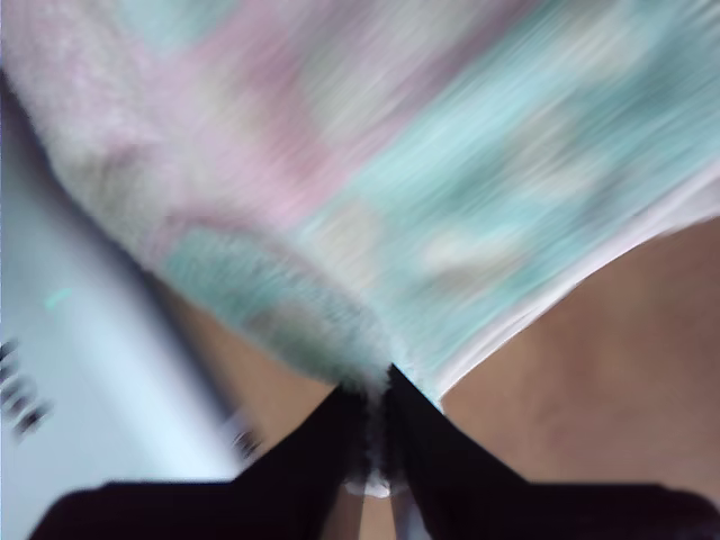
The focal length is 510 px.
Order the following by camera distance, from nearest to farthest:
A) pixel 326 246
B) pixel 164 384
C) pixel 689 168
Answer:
pixel 689 168 → pixel 326 246 → pixel 164 384

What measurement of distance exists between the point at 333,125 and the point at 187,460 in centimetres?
17.5

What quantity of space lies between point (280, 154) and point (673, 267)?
0.15 metres

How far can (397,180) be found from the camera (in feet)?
0.63

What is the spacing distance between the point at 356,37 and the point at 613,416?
0.17 meters

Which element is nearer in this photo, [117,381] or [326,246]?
[326,246]

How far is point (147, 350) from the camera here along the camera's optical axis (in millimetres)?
245

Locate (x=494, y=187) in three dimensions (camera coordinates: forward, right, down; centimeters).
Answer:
(18.3, 4.6, -3.1)

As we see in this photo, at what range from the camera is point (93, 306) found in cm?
24.7

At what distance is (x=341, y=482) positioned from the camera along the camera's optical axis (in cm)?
8.4

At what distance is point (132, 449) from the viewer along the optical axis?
0.26m

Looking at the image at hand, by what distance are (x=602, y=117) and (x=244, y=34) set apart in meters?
0.13

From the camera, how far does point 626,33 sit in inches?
6.47

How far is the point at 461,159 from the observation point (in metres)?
0.18

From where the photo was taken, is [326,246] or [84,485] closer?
[326,246]

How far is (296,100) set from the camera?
19.4 centimetres

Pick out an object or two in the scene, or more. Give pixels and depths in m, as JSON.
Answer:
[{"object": "towel", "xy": [450, 170], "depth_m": 0.186}]

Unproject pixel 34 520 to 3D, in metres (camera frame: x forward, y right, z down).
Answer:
(0.279, -0.183, 0.136)
